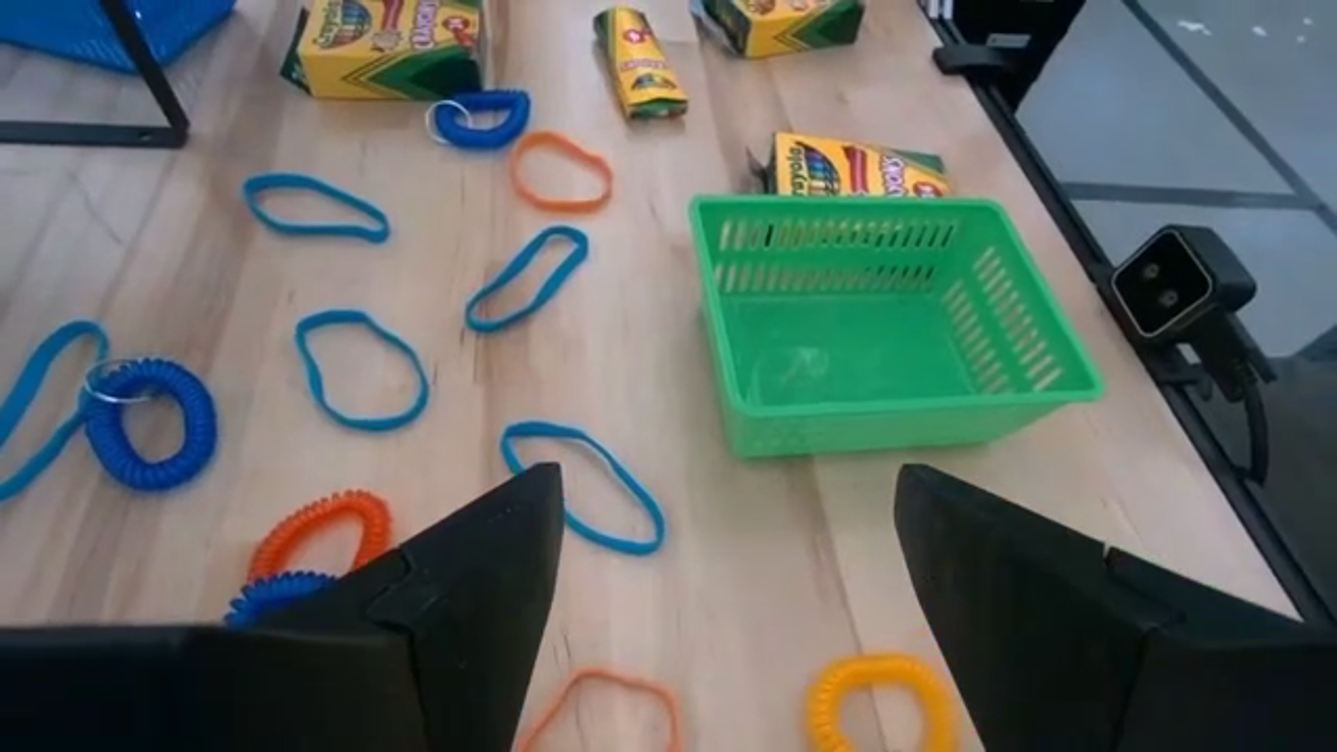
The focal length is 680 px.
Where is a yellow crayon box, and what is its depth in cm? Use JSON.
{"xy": [383, 49], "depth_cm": 38.1}
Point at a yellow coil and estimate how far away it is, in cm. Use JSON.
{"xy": [870, 669], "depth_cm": 24.4}
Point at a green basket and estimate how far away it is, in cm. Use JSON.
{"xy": [893, 337], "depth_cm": 33.7}
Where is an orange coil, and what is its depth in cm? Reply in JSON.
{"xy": [360, 504], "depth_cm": 25.4}
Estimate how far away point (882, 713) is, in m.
0.239
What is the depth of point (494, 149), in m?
0.382
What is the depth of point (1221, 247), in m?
0.330
